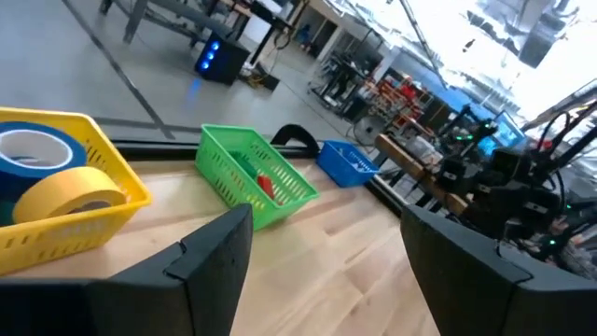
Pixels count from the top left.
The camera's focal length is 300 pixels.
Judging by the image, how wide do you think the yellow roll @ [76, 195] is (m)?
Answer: 0.029 meters
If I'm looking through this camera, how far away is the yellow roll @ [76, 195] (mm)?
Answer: 195 millimeters
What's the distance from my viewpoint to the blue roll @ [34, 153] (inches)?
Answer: 8.6 inches
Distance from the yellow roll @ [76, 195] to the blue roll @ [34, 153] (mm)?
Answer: 62 millimeters
